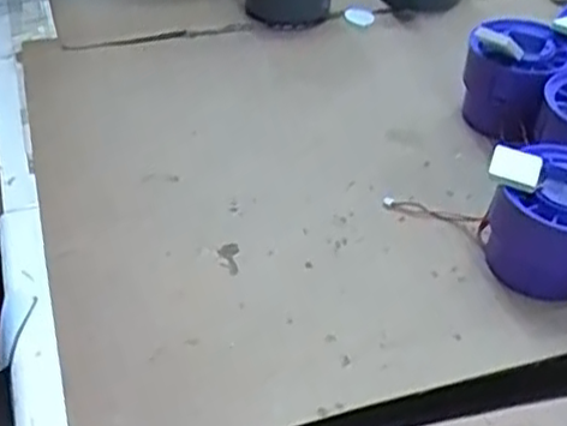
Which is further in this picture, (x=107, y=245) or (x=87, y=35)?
(x=87, y=35)

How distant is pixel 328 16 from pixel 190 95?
13.8cm

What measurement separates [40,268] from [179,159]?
10.3cm

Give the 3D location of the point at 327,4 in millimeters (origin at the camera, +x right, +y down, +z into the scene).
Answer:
(30, -143, 554)

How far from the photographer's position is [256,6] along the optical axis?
1.823 feet

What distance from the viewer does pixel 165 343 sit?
33.7 centimetres

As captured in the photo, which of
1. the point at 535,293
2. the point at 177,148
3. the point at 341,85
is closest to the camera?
the point at 535,293

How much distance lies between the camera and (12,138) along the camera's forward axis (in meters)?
0.428

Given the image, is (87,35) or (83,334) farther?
(87,35)

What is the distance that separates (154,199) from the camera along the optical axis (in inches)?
15.80

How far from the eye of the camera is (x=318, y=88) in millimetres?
479

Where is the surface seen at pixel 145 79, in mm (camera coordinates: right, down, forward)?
(-84, -81, 485)

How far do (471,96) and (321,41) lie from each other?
12.0cm

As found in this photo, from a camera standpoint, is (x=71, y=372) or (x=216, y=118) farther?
(x=216, y=118)

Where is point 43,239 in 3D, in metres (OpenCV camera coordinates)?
(-0.114, 0.013, 0.377)

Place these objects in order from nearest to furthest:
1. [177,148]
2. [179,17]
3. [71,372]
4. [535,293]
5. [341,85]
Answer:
[71,372], [535,293], [177,148], [341,85], [179,17]

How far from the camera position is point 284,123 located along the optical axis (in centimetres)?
46.0

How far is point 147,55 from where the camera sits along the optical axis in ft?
1.650

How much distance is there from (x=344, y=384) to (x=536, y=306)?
10.2 cm

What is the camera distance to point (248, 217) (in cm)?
40.2

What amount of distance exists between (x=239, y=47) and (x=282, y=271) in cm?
20.2

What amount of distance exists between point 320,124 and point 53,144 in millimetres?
149

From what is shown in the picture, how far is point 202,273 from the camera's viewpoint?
1.206ft
